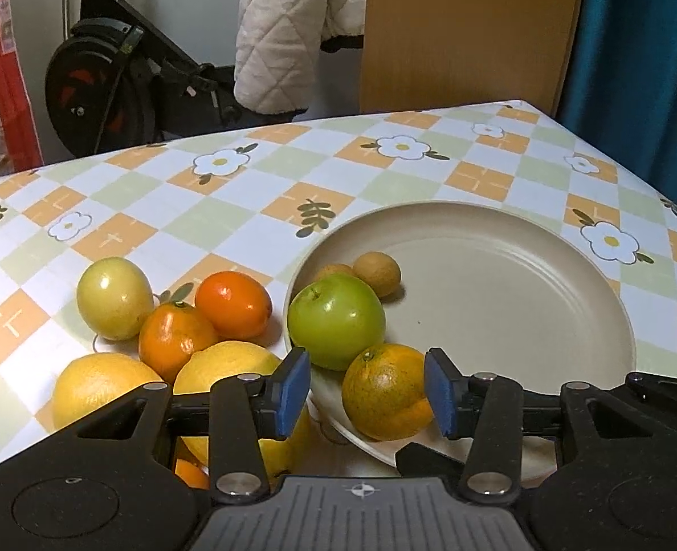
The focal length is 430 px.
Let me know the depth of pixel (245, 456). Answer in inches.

roughly 2.8 inches

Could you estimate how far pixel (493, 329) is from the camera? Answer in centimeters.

roughly 24.1 centimeters

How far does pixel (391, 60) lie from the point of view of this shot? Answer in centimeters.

roughly 59.1 centimeters

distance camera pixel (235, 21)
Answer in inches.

roughly 44.5 inches

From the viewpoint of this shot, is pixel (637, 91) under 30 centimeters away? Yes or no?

no

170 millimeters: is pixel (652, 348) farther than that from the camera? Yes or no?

yes

